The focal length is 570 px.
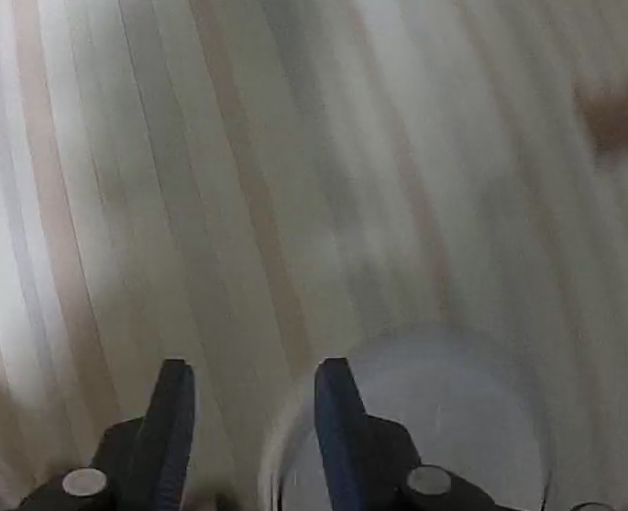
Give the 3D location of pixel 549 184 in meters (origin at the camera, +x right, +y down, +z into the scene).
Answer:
(0.149, -0.042, 0.330)

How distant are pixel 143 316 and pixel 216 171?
0.260 ft

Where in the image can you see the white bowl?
[439,431]

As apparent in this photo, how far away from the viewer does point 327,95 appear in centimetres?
29.5

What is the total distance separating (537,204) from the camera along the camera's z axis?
324 millimetres

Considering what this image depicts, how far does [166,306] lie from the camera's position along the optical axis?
0.823ft

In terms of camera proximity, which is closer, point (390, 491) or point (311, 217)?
point (390, 491)

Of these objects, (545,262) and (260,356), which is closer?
(260,356)

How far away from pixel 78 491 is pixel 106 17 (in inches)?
10.36

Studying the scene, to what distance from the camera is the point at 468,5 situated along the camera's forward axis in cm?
33.9

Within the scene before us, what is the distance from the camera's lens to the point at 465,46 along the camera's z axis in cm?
33.1

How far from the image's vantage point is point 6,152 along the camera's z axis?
0.239m

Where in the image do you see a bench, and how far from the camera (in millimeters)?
[82,156], 250 millimeters

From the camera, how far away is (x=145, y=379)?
0.794ft

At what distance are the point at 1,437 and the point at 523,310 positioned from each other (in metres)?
0.280

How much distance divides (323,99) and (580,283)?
194 mm

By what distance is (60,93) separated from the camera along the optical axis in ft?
0.828

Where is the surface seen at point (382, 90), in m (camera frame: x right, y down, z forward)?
(0.040, -0.092, 0.306)
